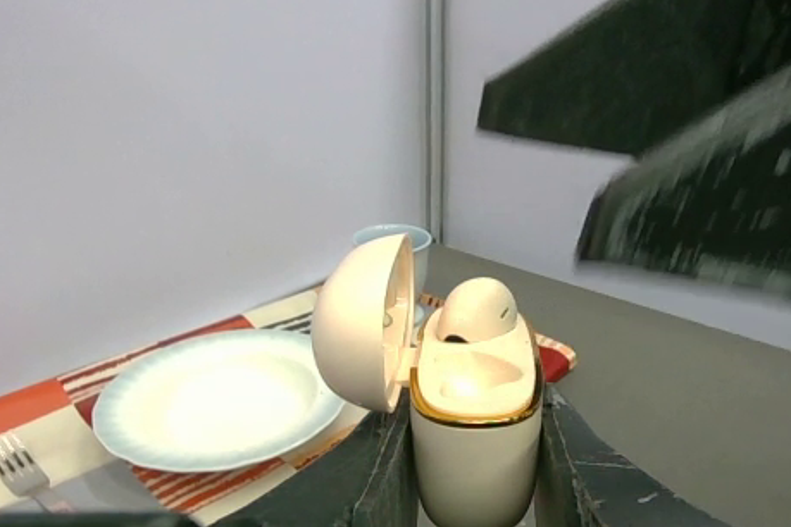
Operator: Tell me how far it is between the tiny white plastic earbud located at [481, 309] and the cream case located at [473, 372]. (in centimetres) Just the number.
Robot: 1.6
Operator: For my lab report, what is the width of the tiny white plastic earbud located at [481, 309], in centimetres? Just the number.
Robot: 1.5
Operator: Checking: how far is the cream case from my camera right now, in centimetres? Just the number.
Robot: 11.7
